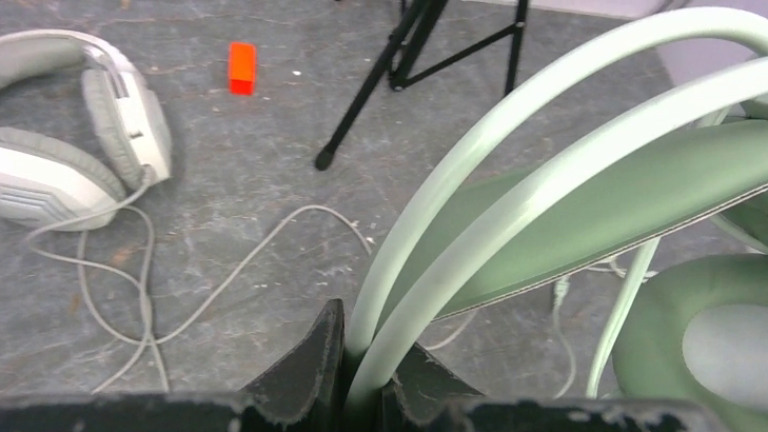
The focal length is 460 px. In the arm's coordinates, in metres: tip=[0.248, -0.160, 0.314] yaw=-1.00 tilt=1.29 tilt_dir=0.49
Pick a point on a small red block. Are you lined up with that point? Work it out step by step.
Small red block: pixel (241, 53)
Where the gripper would land if lowered straight down: (359, 311)
Error right in the picture ≈ -0.060 m
Error up in the picture ≈ 0.360 m
Picture right, in the arm's axes = (cos(yaw), sin(yaw)) = (cos(-1.00), sin(-1.00)) = (0.540, -0.841)
Picture up, in the arm's axes = (-sin(yaw), cos(yaw)) = (0.841, 0.540)
Move = error right · picture right + error up · picture up = -0.060 · (0.540, -0.841) + 0.360 · (0.841, 0.540) = (0.270, 0.245) m
Target = tip + move = (0.248, -0.160) + (0.270, 0.245) = (0.518, 0.085) m
Distance to move = √(0.270² + 0.245²) = 0.365 m
Lined up (within 0.02 m)? 0.365 ≥ 0.02, so no
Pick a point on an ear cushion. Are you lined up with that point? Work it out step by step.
Ear cushion: pixel (24, 141)
Where the gripper would land if lowered straight down: (359, 311)
Error right in the picture ≈ -0.203 m
Error up in the picture ≈ 0.168 m
Picture right, in the arm's axes = (cos(yaw), sin(yaw)) = (cos(-1.00), sin(-1.00)) = (0.540, -0.841)
Picture up, in the arm's axes = (-sin(yaw), cos(yaw)) = (0.841, 0.540)
Move = error right · picture right + error up · picture up = -0.203 · (0.540, -0.841) + 0.168 · (0.841, 0.540) = (0.032, 0.261) m
Target = tip + move = (0.248, -0.160) + (0.032, 0.261) = (0.280, 0.101) m
Distance to move = √(0.032² + 0.261²) = 0.263 m
Lined up (within 0.02 m)? 0.263 ≥ 0.02, so no
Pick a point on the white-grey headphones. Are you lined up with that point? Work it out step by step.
White-grey headphones: pixel (37, 179)
Where the gripper would land if lowered straight down: (359, 311)
Error right in the picture ≈ -0.189 m
Error up in the picture ≈ 0.140 m
Picture right, in the arm's axes = (cos(yaw), sin(yaw)) = (cos(-1.00), sin(-1.00)) = (0.540, -0.841)
Picture up, in the arm's axes = (-sin(yaw), cos(yaw)) = (0.841, 0.540)
Move = error right · picture right + error up · picture up = -0.189 · (0.540, -0.841) + 0.140 · (0.841, 0.540) = (0.016, 0.235) m
Target = tip + move = (0.248, -0.160) + (0.016, 0.235) = (0.264, 0.075) m
Distance to move = √(0.016² + 0.235²) = 0.236 m
Lined up (within 0.02 m)? 0.236 ≥ 0.02, so no
